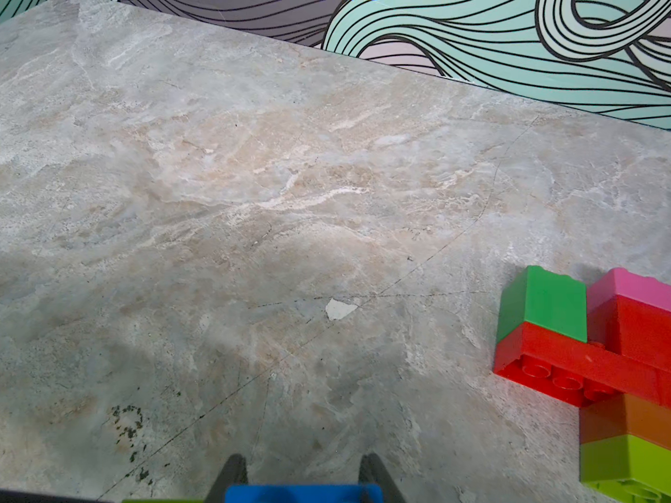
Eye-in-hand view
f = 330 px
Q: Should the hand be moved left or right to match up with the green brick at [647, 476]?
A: Easy: right.
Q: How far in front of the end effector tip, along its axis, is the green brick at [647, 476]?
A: 3.4 cm forward.
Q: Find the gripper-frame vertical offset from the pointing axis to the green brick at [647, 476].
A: Shift 4.8 cm down.
